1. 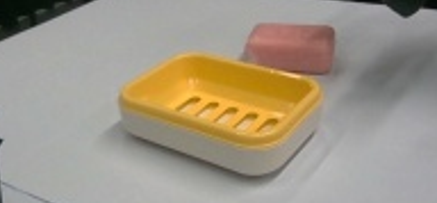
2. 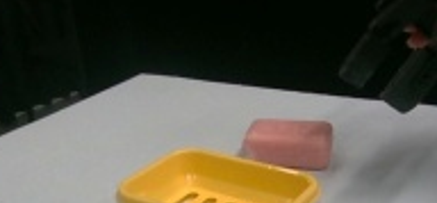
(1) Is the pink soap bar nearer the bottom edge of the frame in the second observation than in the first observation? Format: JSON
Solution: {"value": "yes"}
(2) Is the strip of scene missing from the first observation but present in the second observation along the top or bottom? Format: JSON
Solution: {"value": "top"}
